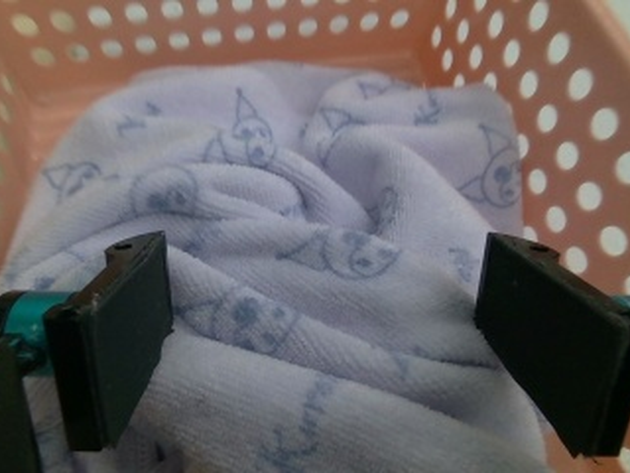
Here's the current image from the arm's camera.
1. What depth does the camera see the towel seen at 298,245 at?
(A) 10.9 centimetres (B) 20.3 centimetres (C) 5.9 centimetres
A
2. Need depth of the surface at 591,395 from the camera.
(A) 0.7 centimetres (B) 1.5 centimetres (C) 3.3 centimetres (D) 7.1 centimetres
D
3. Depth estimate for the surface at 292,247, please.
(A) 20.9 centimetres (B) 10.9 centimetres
B
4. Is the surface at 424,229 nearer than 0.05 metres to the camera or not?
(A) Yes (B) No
B
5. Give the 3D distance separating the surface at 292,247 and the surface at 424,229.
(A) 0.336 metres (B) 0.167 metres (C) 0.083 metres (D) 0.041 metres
D
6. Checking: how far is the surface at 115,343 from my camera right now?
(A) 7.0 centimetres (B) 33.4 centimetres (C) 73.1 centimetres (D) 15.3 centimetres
A
